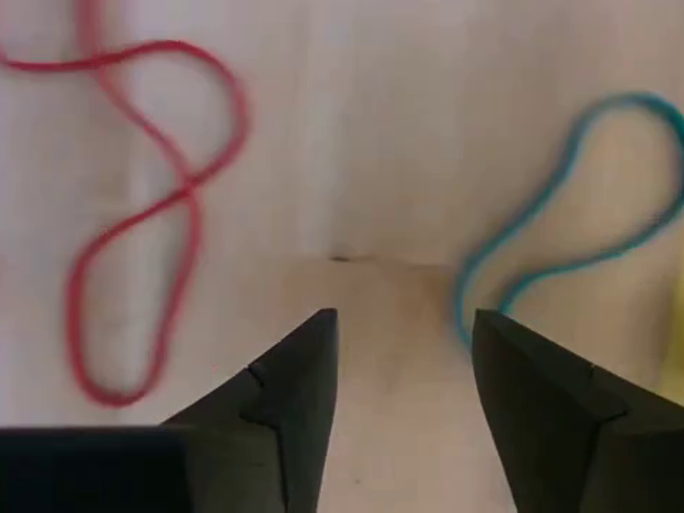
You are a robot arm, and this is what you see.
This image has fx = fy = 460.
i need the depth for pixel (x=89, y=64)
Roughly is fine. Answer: About 0.13 meters.
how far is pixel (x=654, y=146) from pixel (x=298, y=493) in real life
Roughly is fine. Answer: About 0.12 meters.
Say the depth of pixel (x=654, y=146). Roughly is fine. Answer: About 0.12 meters.
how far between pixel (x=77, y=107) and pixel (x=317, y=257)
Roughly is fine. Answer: About 0.08 meters.
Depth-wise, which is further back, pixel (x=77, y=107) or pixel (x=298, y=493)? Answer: Pixel (x=77, y=107).
